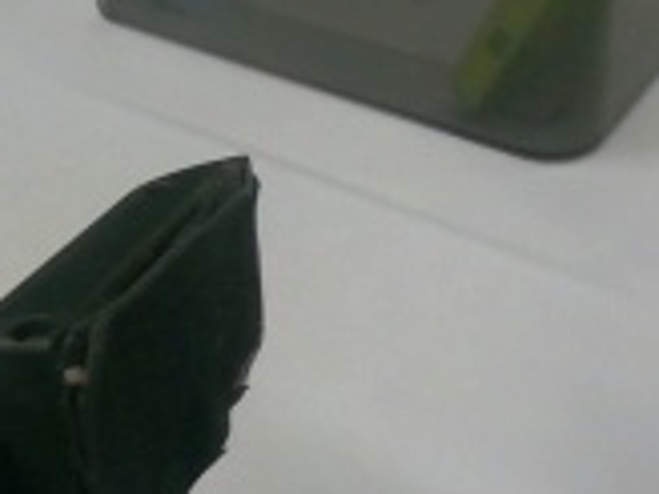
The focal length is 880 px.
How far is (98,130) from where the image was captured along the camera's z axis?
12.20 inches

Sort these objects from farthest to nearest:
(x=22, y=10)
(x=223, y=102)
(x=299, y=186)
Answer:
(x=22, y=10) → (x=223, y=102) → (x=299, y=186)

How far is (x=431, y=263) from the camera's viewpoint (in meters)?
0.243

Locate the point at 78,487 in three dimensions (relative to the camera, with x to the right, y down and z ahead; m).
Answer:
(-0.018, 0.017, 0.071)

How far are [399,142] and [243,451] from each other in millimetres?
122

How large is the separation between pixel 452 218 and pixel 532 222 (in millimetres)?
24

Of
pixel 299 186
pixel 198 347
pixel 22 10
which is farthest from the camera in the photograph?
pixel 22 10

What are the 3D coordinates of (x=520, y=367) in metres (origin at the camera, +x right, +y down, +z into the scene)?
(0.046, 0.029, 0.210)

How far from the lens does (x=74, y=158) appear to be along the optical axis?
0.979 feet

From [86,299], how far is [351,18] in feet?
0.750

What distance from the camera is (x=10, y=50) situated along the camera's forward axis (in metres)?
0.359

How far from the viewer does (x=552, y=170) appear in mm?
268

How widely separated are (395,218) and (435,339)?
49mm

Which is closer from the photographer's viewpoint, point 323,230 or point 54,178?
point 323,230

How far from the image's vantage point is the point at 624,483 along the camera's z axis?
0.183m

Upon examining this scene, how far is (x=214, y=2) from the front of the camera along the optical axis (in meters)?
0.325

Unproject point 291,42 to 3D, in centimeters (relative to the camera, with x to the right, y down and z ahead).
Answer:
(-1.3, -7.2, 31.1)

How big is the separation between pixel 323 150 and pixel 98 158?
0.071m

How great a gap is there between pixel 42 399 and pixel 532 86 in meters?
0.214

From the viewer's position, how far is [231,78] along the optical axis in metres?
0.329

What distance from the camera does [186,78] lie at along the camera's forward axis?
332mm

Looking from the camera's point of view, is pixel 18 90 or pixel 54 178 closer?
pixel 54 178

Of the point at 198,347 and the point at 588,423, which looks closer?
the point at 198,347
